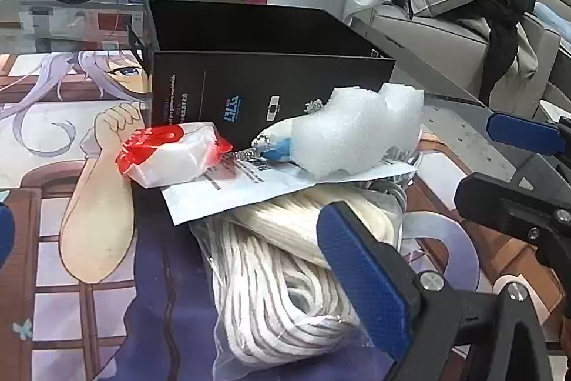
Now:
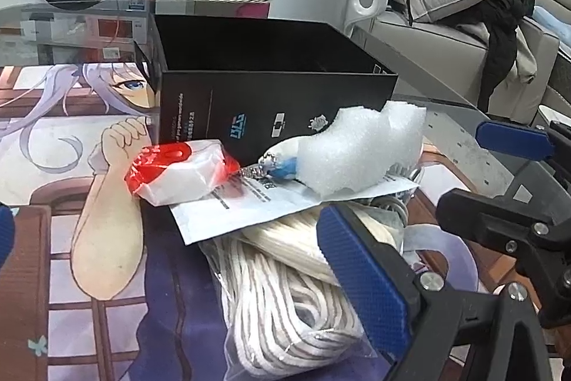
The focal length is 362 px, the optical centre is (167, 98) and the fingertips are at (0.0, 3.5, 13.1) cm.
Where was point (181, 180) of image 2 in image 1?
[172, 161]
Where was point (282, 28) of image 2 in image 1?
[278, 13]
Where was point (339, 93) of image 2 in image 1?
[336, 76]
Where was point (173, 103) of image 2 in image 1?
[165, 84]
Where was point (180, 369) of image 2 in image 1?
[168, 356]
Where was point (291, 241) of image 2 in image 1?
[285, 223]
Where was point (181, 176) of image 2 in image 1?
[172, 157]
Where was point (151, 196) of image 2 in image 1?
[142, 178]
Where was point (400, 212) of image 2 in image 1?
[398, 197]
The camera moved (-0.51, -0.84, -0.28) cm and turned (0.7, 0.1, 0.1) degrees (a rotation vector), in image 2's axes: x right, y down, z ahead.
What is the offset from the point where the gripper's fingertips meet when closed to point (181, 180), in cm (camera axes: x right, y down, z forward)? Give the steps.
In image 1: (172, 161)
Lens distortion: too large to triangulate
Estimated depth ≈ 18.6 cm
Right of the camera = (x - centre x) · depth / focal length = (181 - 167) · 18.6 / 362 = 0.7 cm
Down from the camera = (y - centre y) · depth / focal length = (180 - 98) · 18.6 / 362 = 4.2 cm
Offset = (right, down, depth) - fingertips = (0.7, 4.2, 18.6) - (0.0, 3.5, 13.1) = (0.7, 0.7, 5.5) cm
If I closed now, would that point be between the fingertips? no
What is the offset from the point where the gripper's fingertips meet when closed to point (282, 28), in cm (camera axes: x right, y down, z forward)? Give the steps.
In image 1: (278, 13)
Lens distortion: small
Corrected for the turn = (278, 13) rotated by (-0.7, -0.1, -0.1) degrees = (277, 18)
Parallax in y = 18 - 28 = -10 px
Pixels from centre = 18 - 98 = -80 px
Depth = (focal length · move down - pixels from centre · move ahead) / parallax = (362 · (-0.84) - (-80) · (-0.28)) / (-10) = (-304.08 - 22.4) / (-10) = -326.48 / (-10) = 32.6 cm
Right of the camera ≈ 10.9 cm
Down from the camera ≈ -6.7 cm
Offset = (right, down, depth) - fingertips = (10.9, -6.7, 32.6) - (0.0, 3.5, 13.1) = (10.9, -10.2, 19.5) cm
If I closed now, would that point be between the fingertips? no
